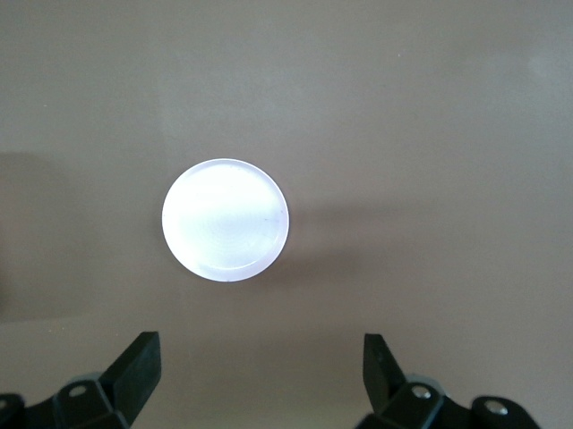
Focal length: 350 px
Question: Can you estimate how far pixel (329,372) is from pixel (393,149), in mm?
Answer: 378 mm

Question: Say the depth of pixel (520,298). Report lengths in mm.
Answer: 575 mm

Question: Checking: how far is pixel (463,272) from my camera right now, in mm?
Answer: 562 mm

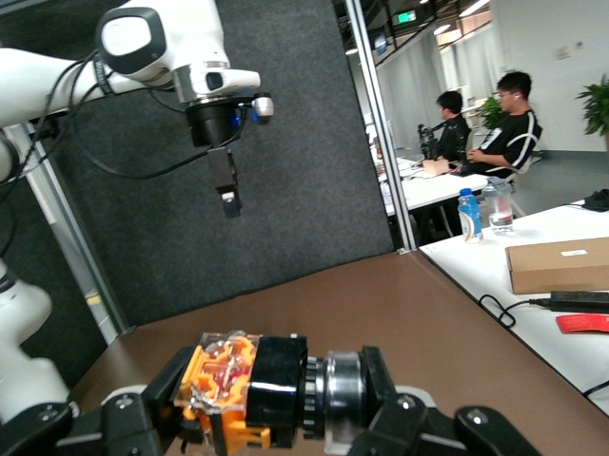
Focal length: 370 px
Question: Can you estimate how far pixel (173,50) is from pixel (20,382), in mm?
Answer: 662 mm

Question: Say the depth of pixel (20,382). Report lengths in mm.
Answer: 677 mm

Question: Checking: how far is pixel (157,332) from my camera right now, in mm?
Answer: 1343 mm

